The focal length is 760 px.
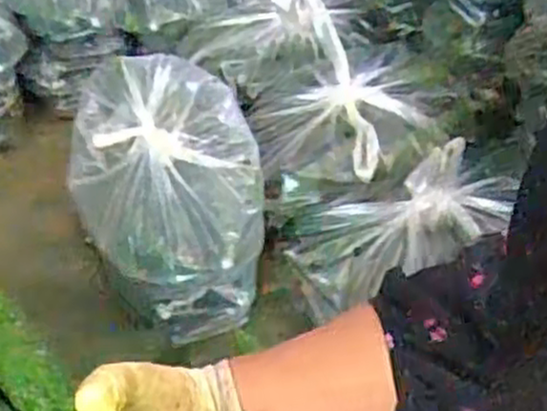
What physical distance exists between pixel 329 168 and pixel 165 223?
0.818 ft

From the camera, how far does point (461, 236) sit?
3.059ft

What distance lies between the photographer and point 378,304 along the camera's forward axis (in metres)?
0.430

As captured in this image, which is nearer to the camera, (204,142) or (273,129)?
(204,142)

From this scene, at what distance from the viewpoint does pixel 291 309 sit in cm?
95.8

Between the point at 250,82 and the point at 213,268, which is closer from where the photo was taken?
the point at 213,268

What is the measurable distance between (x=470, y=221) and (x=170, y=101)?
39.7 centimetres

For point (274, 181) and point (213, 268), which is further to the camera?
point (274, 181)

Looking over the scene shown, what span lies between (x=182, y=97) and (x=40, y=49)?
35.8 cm

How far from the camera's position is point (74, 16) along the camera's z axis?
1.156m

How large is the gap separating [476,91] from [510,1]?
0.145 meters

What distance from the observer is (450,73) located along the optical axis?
43.81 inches

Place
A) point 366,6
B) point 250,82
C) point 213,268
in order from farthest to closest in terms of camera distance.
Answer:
1. point 366,6
2. point 250,82
3. point 213,268

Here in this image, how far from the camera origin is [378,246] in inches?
38.11

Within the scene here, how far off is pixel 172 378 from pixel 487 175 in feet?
2.240

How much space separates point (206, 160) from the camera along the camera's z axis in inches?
34.37

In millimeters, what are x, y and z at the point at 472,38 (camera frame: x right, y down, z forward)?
(282, -237, 1083)

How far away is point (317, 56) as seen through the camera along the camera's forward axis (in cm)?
112.6

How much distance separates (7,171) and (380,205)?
0.613 meters

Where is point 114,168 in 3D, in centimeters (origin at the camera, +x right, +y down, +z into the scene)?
(-18.4, -4.2, 87.5)

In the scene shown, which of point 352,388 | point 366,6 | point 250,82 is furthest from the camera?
point 366,6

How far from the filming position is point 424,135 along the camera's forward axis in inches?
40.99

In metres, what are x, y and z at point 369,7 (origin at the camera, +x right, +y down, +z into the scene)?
(0.169, -0.347, 1.331)
